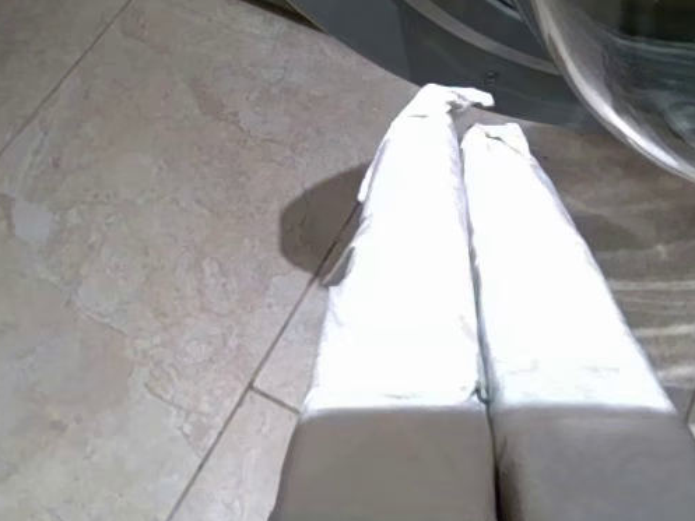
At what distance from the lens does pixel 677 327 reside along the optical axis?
82.0 centimetres

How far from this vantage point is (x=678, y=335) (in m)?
0.816

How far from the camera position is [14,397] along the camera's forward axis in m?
0.822

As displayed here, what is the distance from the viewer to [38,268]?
34.47 inches

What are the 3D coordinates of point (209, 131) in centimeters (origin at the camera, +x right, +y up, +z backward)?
(-14.2, 13.3, -93.3)

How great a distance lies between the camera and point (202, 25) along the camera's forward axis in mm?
993

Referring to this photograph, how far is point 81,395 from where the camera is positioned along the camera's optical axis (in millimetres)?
820

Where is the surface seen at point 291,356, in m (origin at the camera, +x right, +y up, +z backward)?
(-0.050, -0.084, -0.828)

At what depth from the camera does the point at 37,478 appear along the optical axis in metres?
0.792

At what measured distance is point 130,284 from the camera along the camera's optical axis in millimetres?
864

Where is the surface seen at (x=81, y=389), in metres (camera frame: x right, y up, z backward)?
(-0.234, -0.112, -0.824)

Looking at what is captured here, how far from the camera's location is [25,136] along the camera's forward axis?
942 mm
